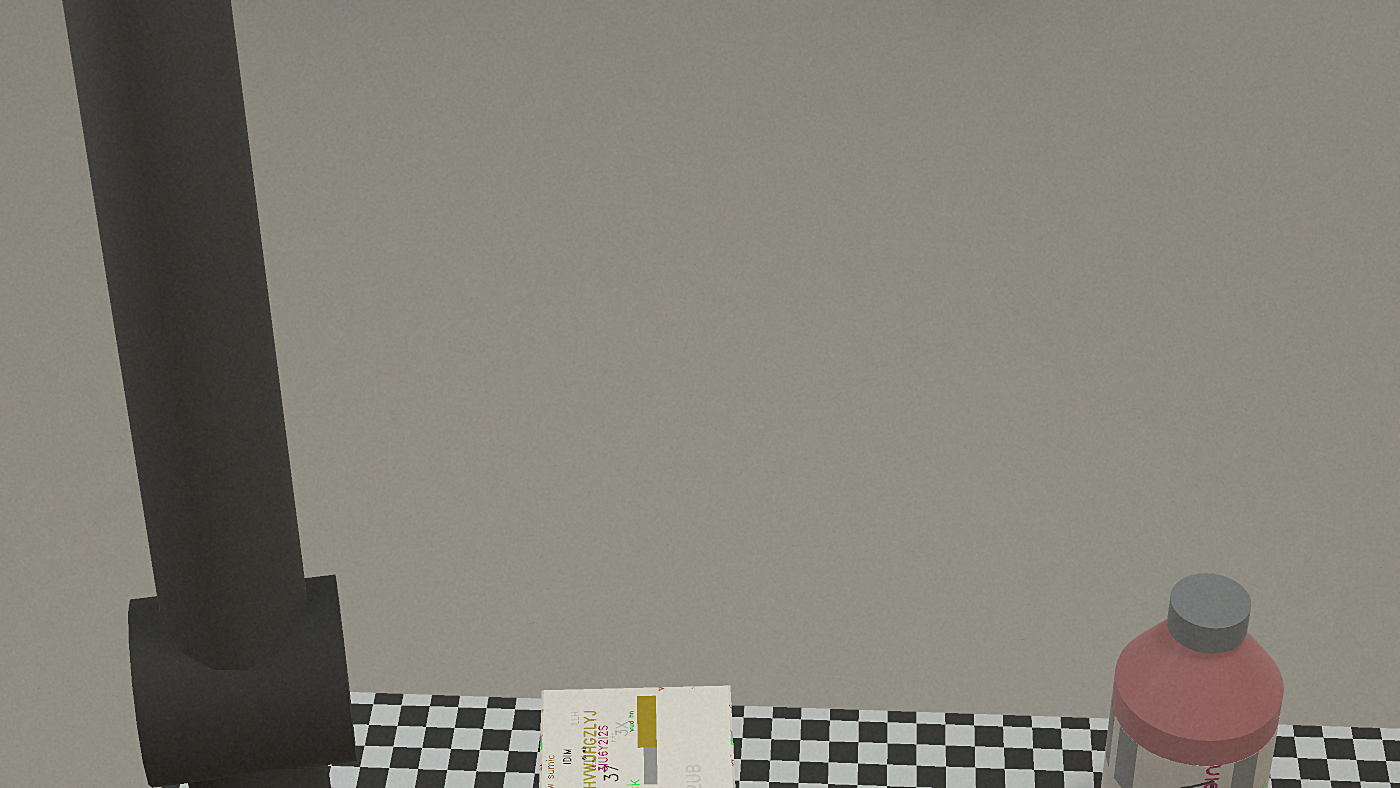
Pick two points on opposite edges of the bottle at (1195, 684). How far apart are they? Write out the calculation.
Actual size ≈ 6.4 cm
Edge pixels: (1114, 675), (1282, 695)
Apparent size = √((1282 - 1114)² + (695 - 675)²) = 169 px
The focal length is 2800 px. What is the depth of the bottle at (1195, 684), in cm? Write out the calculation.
Depth = focal length × actual size / apparent size = 2800 × 6.4 / 169 = 106.0 cm
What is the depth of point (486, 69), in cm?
282.1
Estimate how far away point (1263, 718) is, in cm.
105.3
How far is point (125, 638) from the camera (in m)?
2.186
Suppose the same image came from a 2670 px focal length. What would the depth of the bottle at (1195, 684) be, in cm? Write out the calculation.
Depth = focal length × actual size / apparent size = 2670 × 6.4 / 169 = 101.1 cm
